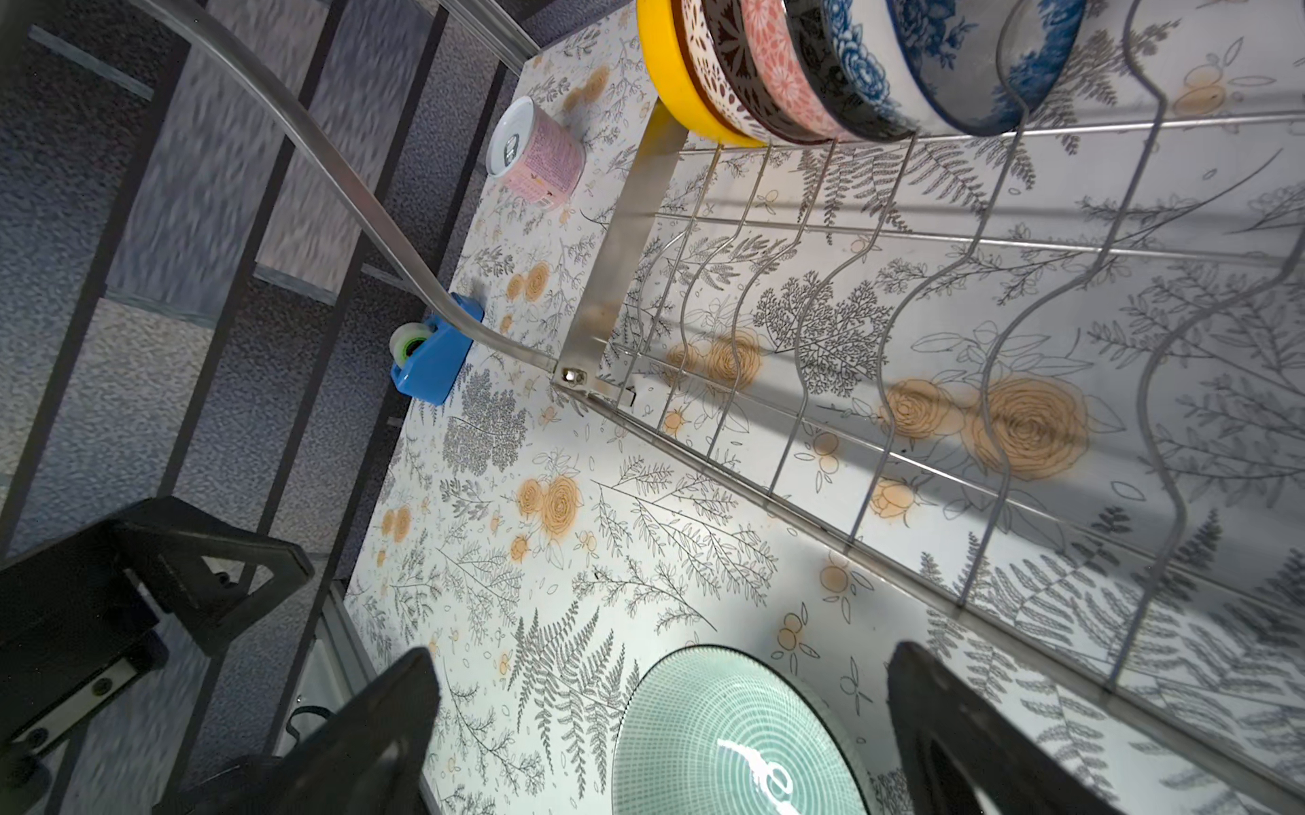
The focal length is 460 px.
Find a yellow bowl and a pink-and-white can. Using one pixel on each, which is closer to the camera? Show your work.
Yellow bowl: pixel (659, 38), depth ≈ 21.2 cm
Pink-and-white can: pixel (537, 154), depth ≈ 41.7 cm
Compare the depths: 21.2 < 41.7
Closer to the camera: yellow bowl
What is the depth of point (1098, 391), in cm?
17.2
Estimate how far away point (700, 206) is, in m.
0.334
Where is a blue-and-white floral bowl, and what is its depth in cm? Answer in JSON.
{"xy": [926, 43], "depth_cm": 20.2}
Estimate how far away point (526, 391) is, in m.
0.424
